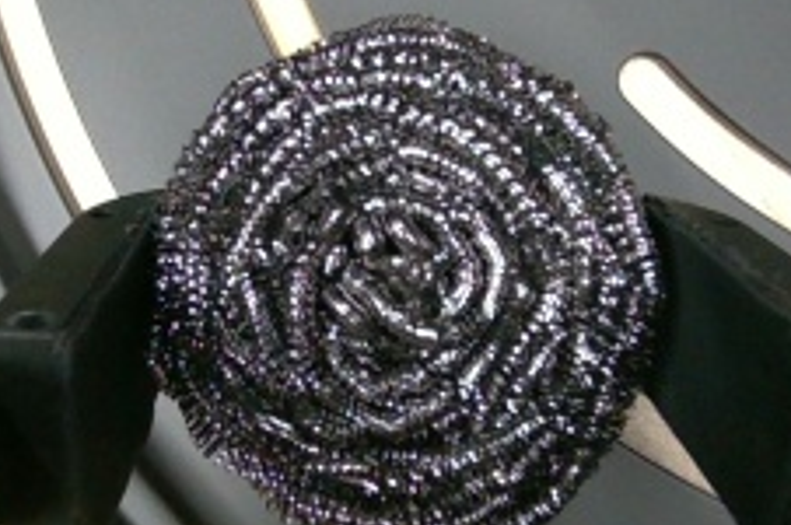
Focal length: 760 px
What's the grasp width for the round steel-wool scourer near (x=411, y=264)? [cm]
I'd say 5.4 centimeters.

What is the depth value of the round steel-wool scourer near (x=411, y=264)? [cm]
That's 7.8 centimeters.

